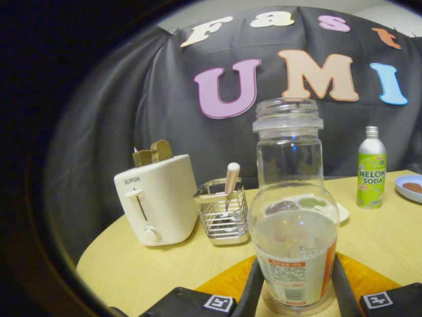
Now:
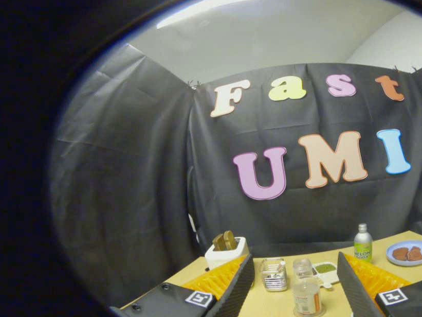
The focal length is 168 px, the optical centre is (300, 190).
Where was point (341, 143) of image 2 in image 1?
[329, 62]
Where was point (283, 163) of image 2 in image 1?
[255, 74]
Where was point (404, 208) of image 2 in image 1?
[401, 142]
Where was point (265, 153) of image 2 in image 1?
[235, 65]
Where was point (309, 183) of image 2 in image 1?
[286, 95]
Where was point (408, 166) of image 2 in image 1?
[405, 100]
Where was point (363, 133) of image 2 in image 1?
[356, 60]
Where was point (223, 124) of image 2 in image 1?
[192, 50]
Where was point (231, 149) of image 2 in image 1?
[195, 70]
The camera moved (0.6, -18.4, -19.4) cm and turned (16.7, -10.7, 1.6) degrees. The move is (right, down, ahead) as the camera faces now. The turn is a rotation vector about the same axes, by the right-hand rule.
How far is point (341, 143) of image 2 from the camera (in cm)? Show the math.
Match in image 1: (329, 62)
Lens distortion: too large to triangulate
Estimated depth ≈ 84.8 cm
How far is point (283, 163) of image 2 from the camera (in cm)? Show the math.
Match in image 1: (255, 74)
Lens distortion: too large to triangulate
Estimated depth ≈ 85.3 cm
